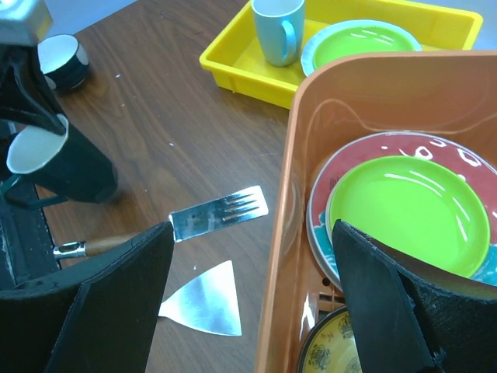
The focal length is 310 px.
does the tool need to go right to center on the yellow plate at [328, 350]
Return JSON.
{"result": true}
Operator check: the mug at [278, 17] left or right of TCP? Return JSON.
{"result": "right"}
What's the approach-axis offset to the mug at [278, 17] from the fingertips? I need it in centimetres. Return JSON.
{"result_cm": 39.9}
